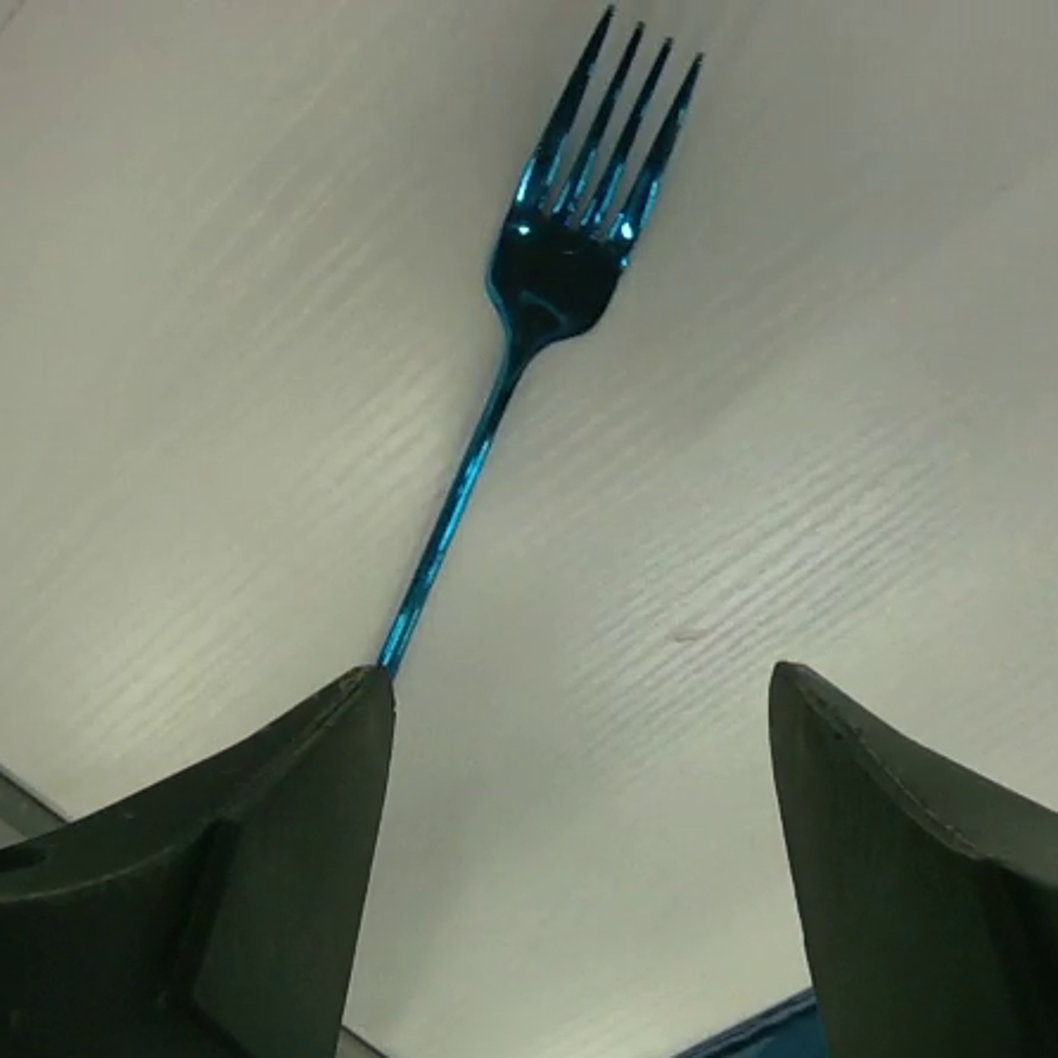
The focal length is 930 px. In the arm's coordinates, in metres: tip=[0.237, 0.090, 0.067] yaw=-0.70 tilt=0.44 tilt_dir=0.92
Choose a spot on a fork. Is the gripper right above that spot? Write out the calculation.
Fork: pixel (563, 255)
Where the gripper would land: (586, 551)
Offset right in the picture ≈ -0.004 m
Offset up in the picture ≈ 0.061 m
Picture right, in the arm's axes = (cos(yaw), sin(yaw)) = (cos(-0.70), sin(-0.70)) = (0.765, -0.644)
Picture up, in the arm's axes = (-sin(yaw), cos(yaw)) = (0.644, 0.765)
Move = offset right · picture right + offset up · picture up = -0.004 · (0.765, -0.644) + 0.061 · (0.644, 0.765) = (0.036, 0.049) m
New position = tip + move = (0.237, 0.090) + (0.036, 0.049) = (0.273, 0.139) m
Length of the move = √(0.036² + 0.049²) = 0.061 m
Lined up (within 0.02 m)? 0.061 ≥ 0.02, so no
